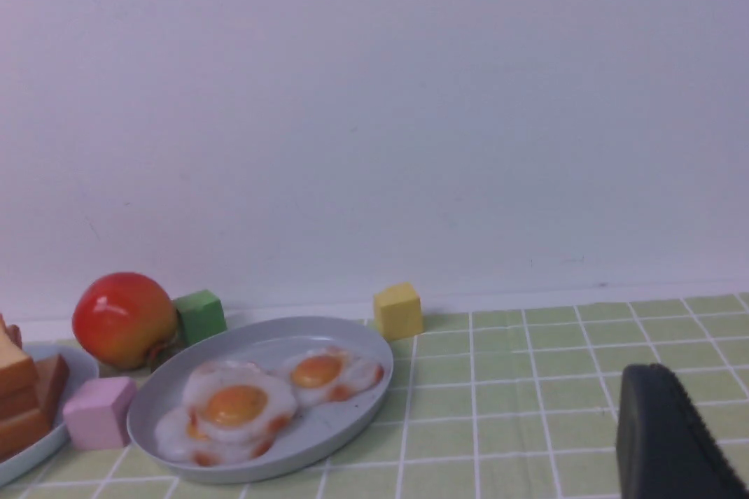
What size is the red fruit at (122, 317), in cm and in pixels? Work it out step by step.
Physical span: about 6.8 cm
Edge pixels: (92, 283), (150, 349)
Apparent span = sqrt((150 - 92)^2 + (349 - 283)^2) = 88 px
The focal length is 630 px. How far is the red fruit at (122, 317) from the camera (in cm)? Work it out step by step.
Distance from the camera = focal length * physical span / apparent span = 630 * 6.8 / 88 = 48.7 cm
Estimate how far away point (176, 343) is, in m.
0.551
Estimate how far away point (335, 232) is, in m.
0.595
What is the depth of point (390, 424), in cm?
44.4
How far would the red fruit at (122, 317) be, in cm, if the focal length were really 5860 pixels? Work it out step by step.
Distance from the camera = focal length * physical span / apparent span = 5860 * 6.8 / 88 = 452.8 cm
